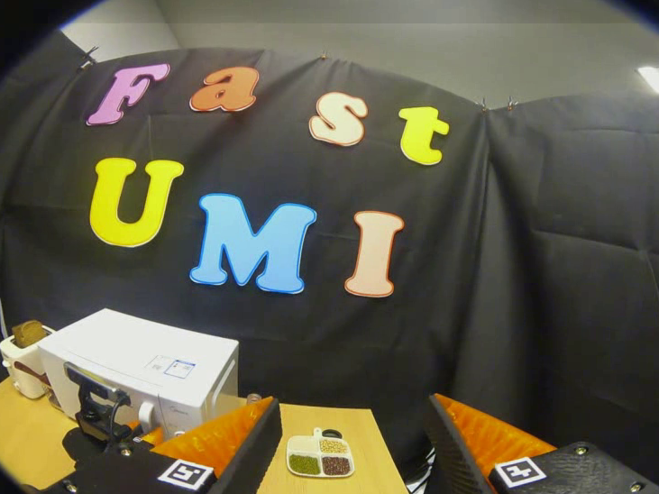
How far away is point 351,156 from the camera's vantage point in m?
0.860

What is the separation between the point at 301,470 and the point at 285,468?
0.132ft

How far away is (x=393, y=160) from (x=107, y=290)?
104.9 centimetres

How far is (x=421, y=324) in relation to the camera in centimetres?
88.3

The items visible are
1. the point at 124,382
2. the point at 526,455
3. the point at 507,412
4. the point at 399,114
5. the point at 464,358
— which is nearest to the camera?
the point at 526,455

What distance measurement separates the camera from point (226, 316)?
0.806 meters

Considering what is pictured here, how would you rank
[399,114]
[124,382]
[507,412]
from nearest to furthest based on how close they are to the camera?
[124,382] → [507,412] → [399,114]

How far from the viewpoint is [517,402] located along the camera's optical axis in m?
0.537

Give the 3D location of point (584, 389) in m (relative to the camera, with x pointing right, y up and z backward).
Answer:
(0.579, -0.345, -0.380)

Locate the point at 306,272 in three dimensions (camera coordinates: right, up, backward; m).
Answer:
(-0.069, -0.084, -0.841)

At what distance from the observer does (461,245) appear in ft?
2.815

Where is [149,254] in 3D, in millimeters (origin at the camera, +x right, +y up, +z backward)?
(-555, -8, -766)

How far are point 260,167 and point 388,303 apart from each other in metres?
0.616

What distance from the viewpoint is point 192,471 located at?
0.180 feet

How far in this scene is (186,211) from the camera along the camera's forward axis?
0.786 meters

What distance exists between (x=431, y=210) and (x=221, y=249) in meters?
0.663

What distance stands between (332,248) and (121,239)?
0.679 metres

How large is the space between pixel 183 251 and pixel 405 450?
116.8 cm

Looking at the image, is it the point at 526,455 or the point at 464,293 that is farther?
the point at 464,293

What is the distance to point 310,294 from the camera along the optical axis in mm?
842

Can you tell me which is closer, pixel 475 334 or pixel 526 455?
pixel 526 455

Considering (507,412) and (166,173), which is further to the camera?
(166,173)

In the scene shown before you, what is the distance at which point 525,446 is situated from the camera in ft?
0.212
